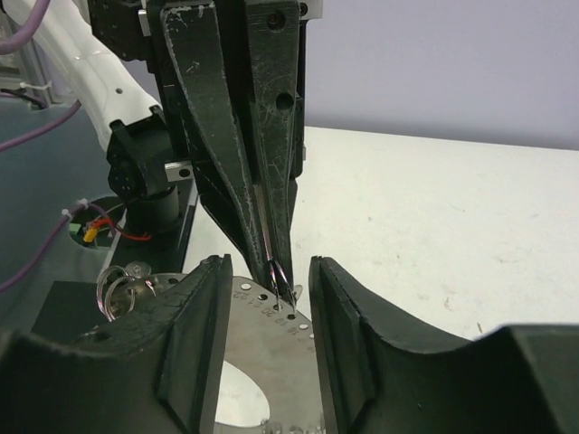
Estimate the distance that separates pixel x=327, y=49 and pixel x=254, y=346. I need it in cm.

58.4 cm

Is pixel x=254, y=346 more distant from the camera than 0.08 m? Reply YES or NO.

YES

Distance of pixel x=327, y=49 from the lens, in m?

0.637 m

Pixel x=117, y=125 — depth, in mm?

383 mm

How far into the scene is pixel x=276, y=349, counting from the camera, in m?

0.157 m

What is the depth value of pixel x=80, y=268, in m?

0.439 m

